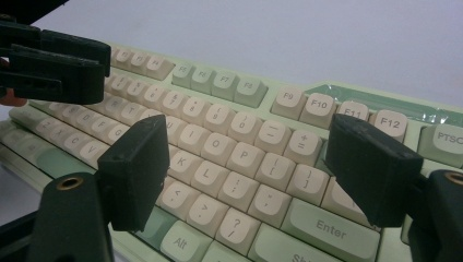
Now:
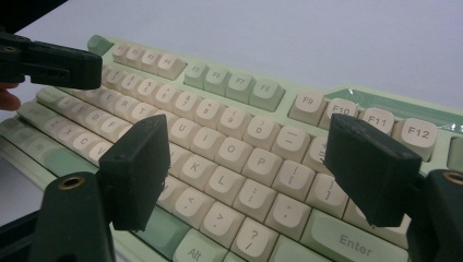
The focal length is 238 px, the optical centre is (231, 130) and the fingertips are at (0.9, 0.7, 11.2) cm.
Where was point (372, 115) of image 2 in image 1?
[348, 108]
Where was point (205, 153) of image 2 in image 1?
[192, 149]
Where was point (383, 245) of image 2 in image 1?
[357, 228]
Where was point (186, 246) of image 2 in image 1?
[172, 235]
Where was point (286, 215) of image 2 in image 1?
[267, 204]
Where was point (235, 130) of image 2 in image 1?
[219, 126]
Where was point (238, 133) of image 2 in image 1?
[223, 129]
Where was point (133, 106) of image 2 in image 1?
[123, 106]
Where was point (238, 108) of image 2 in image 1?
[223, 105]
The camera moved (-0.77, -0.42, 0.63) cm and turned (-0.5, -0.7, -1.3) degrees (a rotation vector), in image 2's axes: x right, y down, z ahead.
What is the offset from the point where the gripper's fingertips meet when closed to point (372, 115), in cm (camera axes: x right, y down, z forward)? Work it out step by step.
In image 1: (348, 108)
Lens distortion: small
With the camera's turn undone = (348, 108) rotated by (0.5, 0.7, 1.3) degrees = (352, 108)
Disparity in x = 352 - 372 = -20 px
Pixels from centre = 352 - 231 = 121 px
Depth = (focal length · move right - pixels from centre · move ahead) / disparity = (238 · (-0.77) - 121 · 0.63) / (-20) = (-183.26 - 76.23) / (-20) = -259.49 / (-20) = 13.0 cm
Right of the camera = (x - centre x) · depth / focal length = (372 - 231) · 13.0 / 238 = 7.7 cm
Down from the camera = (y - centre y) · depth / focal length = (115 - 130) · 13.0 / 238 = -0.8 cm
Offset = (right, down, depth) - fingertips = (7.7, -0.8, 13.0) - (0.9, 0.7, 11.2) = (6.8, -1.5, 1.8) cm
If I closed now, would that point be between the fingertips? no
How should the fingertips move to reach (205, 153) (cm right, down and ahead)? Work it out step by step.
In image 1: (192, 149)
Lens distortion: small, but there's too little parallax to triangulate reliably
Estimated depth ≈ 14.3 cm
Right of the camera = (x - centre x) · depth / focal length = (205 - 231) · 14.3 / 238 = -1.6 cm
Down from the camera = (y - centre y) · depth / focal length = (153 - 130) · 14.3 / 238 = 1.4 cm
Offset = (right, down, depth) - fingertips = (-1.6, 1.4, 14.3) - (0.9, 0.7, 11.2) = (-2.5, 0.7, 3.1) cm
If I closed now, would that point be between the fingertips? no
